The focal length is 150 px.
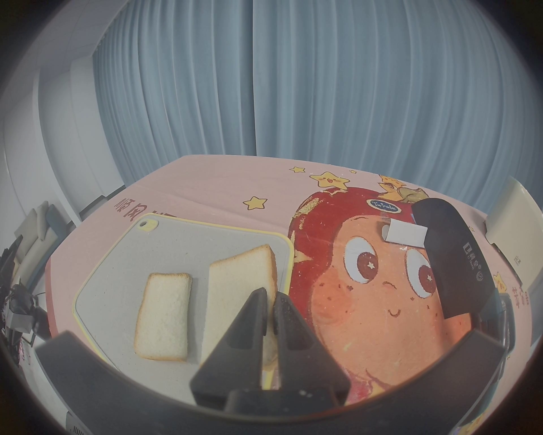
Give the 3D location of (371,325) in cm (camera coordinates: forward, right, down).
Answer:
(9.1, 8.4, 9.0)

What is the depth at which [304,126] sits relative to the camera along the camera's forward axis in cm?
75.8

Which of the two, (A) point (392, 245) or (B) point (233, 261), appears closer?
(B) point (233, 261)

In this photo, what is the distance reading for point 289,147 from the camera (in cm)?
84.4

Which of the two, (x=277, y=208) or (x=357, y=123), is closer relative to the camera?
(x=277, y=208)

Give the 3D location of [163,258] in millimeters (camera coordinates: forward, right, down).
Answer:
(145, -125, 47)

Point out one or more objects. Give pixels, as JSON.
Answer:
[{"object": "black blade", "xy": [453, 255]}]

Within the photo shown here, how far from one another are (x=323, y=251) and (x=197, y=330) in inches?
5.63

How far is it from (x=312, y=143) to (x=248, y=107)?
0.449 metres

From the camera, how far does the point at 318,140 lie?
0.774 meters

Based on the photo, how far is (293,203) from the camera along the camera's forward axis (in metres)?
0.228

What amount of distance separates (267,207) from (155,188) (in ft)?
0.966

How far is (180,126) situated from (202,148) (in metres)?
0.294

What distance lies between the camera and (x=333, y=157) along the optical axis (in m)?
0.790

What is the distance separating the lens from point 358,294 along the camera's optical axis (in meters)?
0.114

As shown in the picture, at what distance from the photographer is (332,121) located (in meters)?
0.662

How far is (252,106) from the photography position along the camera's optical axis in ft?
2.462

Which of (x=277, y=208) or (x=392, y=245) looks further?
(x=277, y=208)
